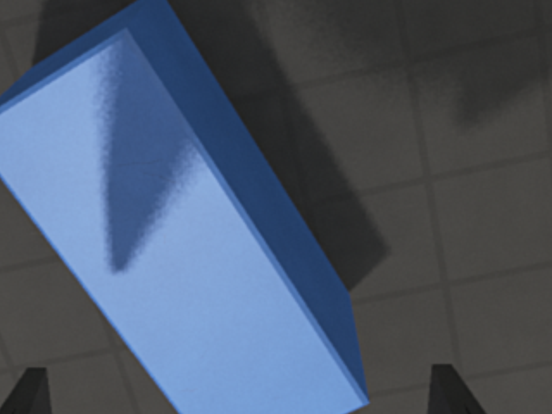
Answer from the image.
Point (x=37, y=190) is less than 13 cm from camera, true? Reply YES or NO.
NO
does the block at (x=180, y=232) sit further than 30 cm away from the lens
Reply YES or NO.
NO
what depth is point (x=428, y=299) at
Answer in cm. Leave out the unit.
24.3
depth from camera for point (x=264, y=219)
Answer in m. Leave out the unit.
0.187
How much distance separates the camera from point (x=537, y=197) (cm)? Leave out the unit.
23.1
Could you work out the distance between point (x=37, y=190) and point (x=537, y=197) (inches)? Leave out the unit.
5.3
